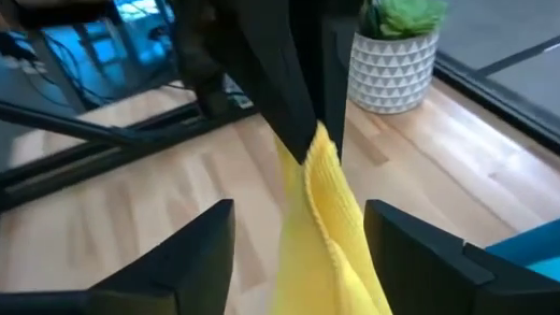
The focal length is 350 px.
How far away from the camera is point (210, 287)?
0.07 metres

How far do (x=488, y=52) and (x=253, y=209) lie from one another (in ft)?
7.29

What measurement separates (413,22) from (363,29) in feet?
0.22

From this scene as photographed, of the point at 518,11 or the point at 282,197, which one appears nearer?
the point at 282,197

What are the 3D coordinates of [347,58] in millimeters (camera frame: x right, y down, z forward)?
(25, -37, 130)

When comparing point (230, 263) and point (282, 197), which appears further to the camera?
point (282, 197)

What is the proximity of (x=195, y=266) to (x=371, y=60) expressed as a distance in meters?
0.50

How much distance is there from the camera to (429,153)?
495mm

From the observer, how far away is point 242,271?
1.335 ft

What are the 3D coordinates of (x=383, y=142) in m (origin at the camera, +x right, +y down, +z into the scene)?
(0.154, -0.022, 0.523)

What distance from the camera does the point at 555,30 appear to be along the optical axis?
219.1 centimetres

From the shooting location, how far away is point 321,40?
0.13 meters

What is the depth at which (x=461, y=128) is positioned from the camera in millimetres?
520

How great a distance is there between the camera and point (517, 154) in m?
0.47

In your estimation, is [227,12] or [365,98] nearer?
[227,12]

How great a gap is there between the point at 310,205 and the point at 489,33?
266.3 cm

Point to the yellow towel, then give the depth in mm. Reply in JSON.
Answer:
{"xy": [320, 145], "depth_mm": 128}

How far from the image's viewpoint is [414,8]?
18.74 inches
